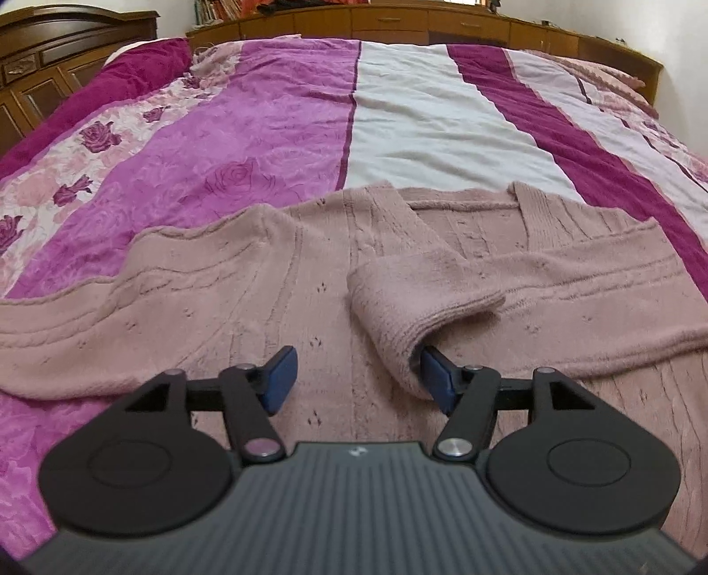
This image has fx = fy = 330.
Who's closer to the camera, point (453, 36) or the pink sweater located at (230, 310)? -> The pink sweater located at (230, 310).
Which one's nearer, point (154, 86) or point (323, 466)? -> Going with point (323, 466).
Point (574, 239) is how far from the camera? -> Point (574, 239) sits about 26.2 cm away.
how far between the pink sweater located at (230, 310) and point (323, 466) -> That's roughly 18.5 cm.
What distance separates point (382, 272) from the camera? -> 20.8 cm.
